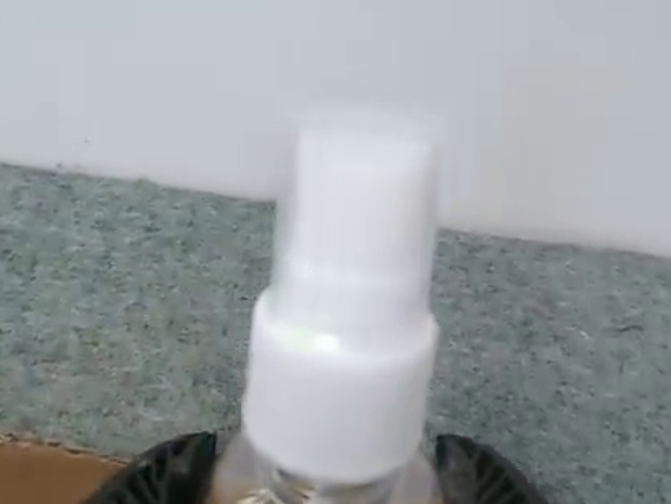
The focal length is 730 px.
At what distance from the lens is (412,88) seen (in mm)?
293

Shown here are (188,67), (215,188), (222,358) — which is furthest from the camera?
(215,188)

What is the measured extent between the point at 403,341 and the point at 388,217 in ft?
0.063

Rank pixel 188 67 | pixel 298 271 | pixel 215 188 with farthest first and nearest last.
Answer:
pixel 215 188 → pixel 188 67 → pixel 298 271

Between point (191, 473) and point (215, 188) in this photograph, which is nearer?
point (191, 473)

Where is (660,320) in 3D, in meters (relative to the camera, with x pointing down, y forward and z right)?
(0.026, 0.278, 0.123)

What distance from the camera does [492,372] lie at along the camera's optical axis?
0.836 feet

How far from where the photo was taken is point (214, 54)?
0.291m

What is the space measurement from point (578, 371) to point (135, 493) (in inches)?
7.46

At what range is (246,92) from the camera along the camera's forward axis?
0.301 metres

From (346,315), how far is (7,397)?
0.605 feet

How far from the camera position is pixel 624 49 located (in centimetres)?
27.5

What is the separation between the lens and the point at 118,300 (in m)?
0.284

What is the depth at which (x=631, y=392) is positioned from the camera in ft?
0.827

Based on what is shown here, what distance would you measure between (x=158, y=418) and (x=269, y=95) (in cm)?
13.6

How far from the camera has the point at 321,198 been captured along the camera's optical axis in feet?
0.333

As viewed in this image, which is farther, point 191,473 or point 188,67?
point 188,67

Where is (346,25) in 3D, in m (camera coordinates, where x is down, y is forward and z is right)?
(-0.083, 0.278, 0.004)

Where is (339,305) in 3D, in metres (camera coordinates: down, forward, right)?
(0.008, 0.105, 0.001)

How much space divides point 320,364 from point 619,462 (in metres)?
0.164

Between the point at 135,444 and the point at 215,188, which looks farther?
the point at 215,188

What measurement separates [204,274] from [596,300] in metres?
0.155

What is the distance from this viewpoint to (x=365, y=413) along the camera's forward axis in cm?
10.7
